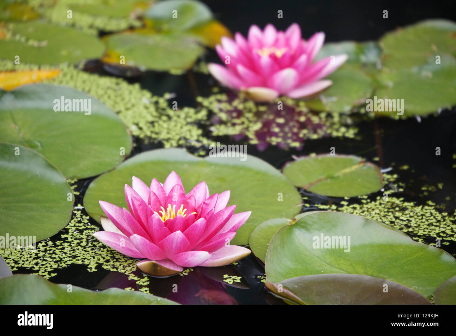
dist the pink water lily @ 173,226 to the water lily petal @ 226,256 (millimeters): 48
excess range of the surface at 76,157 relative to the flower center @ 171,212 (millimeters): 105
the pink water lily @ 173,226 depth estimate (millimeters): 494
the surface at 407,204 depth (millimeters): 592
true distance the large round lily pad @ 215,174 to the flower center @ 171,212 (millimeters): 100
